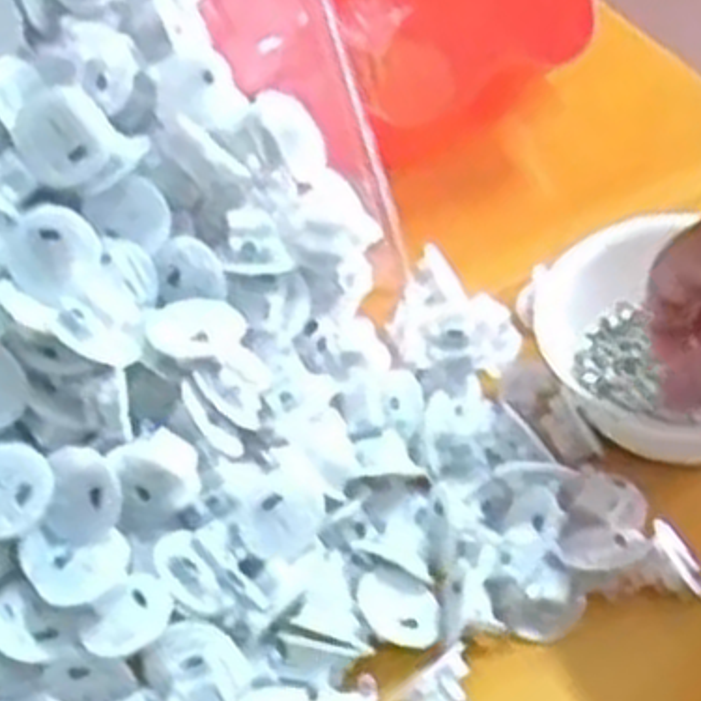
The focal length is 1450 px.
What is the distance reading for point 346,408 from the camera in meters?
0.561

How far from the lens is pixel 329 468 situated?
1.739 feet

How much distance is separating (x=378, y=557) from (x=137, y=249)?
5.60 inches

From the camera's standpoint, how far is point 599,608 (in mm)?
515

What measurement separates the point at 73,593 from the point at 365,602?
3.95 inches

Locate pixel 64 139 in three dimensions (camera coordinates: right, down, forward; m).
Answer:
(-0.099, -0.073, 0.528)

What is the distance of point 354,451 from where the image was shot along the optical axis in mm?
538

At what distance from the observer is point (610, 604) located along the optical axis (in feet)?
1.692

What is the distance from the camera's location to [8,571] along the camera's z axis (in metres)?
0.506

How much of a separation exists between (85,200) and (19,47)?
6.1 centimetres

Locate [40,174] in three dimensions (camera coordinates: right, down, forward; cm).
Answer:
(-10.8, -6.1, 53.1)

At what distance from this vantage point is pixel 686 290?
502 mm

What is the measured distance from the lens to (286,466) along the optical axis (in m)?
0.528

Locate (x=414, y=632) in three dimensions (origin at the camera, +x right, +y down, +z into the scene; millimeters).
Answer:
(22, 100, 504)

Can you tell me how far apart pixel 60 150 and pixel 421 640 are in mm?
214

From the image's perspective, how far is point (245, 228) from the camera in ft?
1.776

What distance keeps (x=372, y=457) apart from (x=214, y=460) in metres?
0.060
